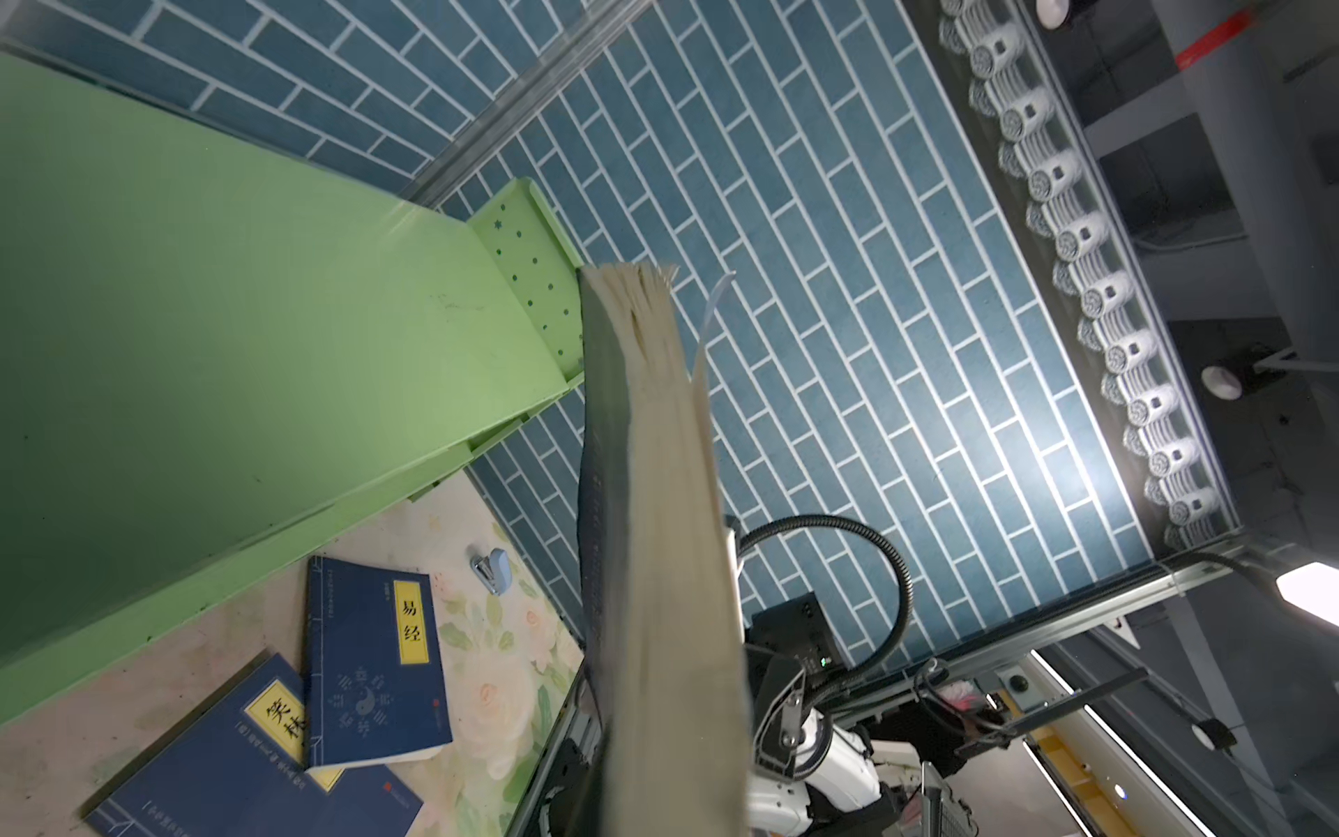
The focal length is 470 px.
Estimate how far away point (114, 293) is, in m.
0.17
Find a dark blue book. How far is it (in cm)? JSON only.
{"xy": [374, 655], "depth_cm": 47.0}
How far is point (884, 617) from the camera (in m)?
0.77
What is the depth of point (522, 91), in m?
0.65
